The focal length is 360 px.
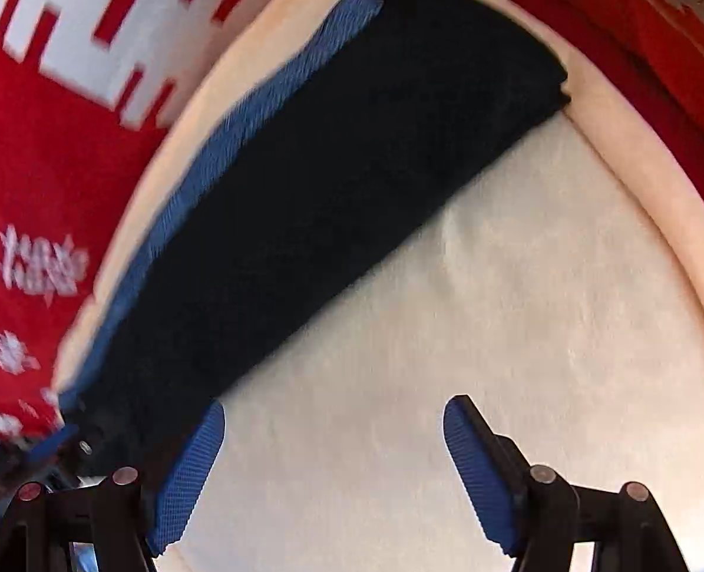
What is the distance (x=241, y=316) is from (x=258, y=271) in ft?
0.10

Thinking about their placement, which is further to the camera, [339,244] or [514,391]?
[339,244]

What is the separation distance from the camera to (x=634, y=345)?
0.376 ft

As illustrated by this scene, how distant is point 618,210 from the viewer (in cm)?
11.9

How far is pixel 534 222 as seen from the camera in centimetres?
14.0

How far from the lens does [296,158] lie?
0.19 m

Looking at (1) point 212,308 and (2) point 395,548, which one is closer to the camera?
(2) point 395,548

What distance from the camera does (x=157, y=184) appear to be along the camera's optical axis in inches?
12.33

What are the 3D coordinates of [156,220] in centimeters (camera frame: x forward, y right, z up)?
(27.1, -16.3, 5.8)

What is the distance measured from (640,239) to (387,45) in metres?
0.15

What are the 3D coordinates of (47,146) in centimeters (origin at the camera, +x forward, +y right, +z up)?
(23.0, -27.9, 13.7)

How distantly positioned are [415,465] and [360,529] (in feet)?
0.21

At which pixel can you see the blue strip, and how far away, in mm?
(228, 141), 220 mm

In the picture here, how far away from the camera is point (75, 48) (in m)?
0.17

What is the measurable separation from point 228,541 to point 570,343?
1.063ft

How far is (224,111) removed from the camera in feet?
0.85

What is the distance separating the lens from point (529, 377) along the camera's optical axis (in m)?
0.14

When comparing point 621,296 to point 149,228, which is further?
point 149,228
